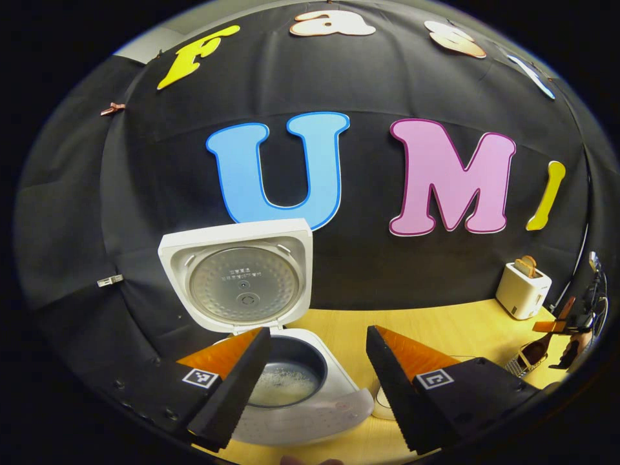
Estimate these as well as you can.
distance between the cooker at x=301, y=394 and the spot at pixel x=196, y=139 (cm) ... 70.0
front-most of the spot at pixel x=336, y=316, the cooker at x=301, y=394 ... cooker at x=301, y=394
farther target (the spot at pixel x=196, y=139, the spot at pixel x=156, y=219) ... spot at pixel x=156, y=219
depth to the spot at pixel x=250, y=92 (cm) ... 36.4
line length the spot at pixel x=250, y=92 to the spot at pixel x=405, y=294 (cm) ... 75.8
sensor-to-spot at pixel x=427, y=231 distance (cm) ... 44.0
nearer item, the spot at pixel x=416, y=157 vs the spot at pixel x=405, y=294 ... spot at pixel x=416, y=157
